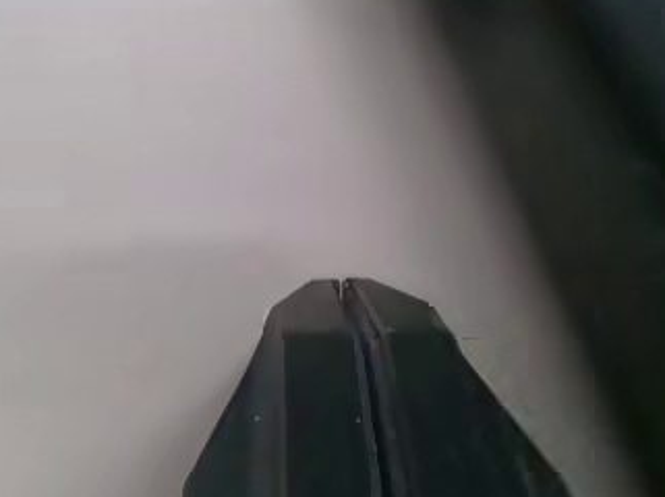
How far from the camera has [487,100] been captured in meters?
0.12

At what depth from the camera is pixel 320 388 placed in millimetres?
68

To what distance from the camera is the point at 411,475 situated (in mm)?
62

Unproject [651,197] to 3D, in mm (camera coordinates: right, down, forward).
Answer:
(35, -6, 92)

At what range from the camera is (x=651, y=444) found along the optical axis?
8.8 centimetres

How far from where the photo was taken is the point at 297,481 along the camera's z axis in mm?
61

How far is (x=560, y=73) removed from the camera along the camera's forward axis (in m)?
0.10

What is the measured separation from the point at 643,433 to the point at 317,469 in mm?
45

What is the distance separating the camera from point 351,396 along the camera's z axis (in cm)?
6.7

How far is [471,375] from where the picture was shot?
0.07 meters

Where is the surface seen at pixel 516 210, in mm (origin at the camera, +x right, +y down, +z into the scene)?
(24, -5, 112)

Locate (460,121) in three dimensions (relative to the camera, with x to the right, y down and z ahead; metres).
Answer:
(0.019, -0.019, 0.123)

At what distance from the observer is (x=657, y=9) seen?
0.345 ft
